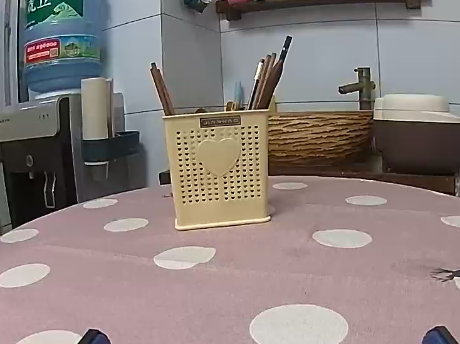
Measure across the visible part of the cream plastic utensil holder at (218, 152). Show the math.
Actual size ≈ 12.9 cm
Opposite edges: (170, 173), (268, 164)
Size in pixels = √((268 - 170)² + (173 - 164)²) = 98 px
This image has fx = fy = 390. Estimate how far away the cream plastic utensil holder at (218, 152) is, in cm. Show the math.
Distance = focal length × actual size / size in pixels = 390 × 12.9 / 98 = 51.3 cm
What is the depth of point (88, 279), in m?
0.36
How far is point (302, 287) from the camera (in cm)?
33.2
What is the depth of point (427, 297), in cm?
29.7
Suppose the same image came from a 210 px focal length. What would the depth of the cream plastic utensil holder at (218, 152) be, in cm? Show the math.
Distance = focal length × actual size / size in pixels = 210 × 12.9 / 98 = 27.6 cm
